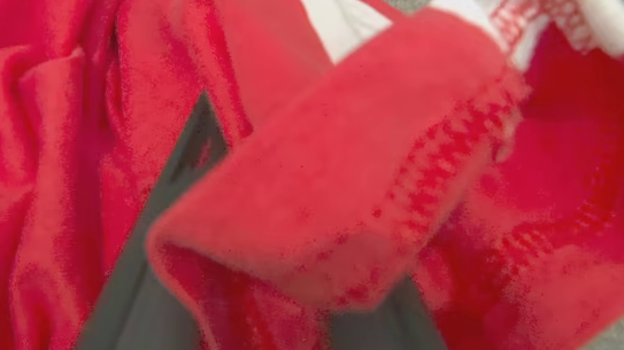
> How far away from the viewer does point (114, 14) sit (centimeters)?
~13.2cm
> Tell me the distance from the viewpoint to point (66, 52). (Unit: centimeters)
~12.2cm
> How far off is point (139, 139) from point (66, 52) (centimeters)?
~2.8cm
> Check whether the distance from the camera to point (99, 140) is below 9.4cm. (yes/no)
no
